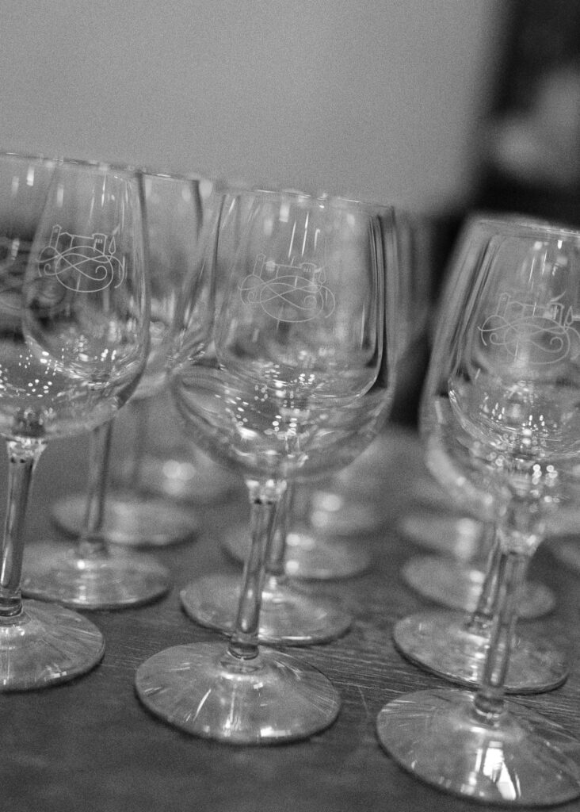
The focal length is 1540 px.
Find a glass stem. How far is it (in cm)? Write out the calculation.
Pixel: (253, 574)
Edges: (242, 658), (267, 488)
Size in pixels = √((267 − 242)² + (658 − 488)²) = 172 px
True size ≈ 6.1 cm
Distance = focal length × true size ÷ size in pixels = 1540 × 6.1 ÷ 172 = 54.6 cm
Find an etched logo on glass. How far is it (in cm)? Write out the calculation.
Pixel: (288, 290)
Edges: (243, 280), (334, 300)
Size in pixels = √((334 − 243)² + (300 − 280)²) = 93 px
True size ≈ 3.1 cm
Distance = focal length × true size ÷ size in pixels = 1540 × 3.1 ÷ 93 = 51.3 cm
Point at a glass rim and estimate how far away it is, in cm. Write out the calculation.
Pixel: (301, 197)
Edges: (215, 187), (397, 209)
Size in pixels = √((397 − 215)² + (209 − 187)²) = 183 px
True size ≈ 6.2 cm
Distance = focal length × true size ÷ size in pixels = 1540 × 6.2 ÷ 183 = 52.2 cm
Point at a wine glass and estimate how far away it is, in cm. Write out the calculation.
Pixel: (278, 430)
Edges: (230, 739), (310, 199)
Size in pixels = √((310 − 230)² + (739 − 199)²) = 546 px
True size ≈ 18.5 cm
Distance = focal length × true size ÷ size in pixels = 1540 × 18.5 ÷ 546 = 52.2 cm
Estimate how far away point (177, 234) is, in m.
0.650
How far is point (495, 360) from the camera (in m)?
0.525
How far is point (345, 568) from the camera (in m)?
0.686
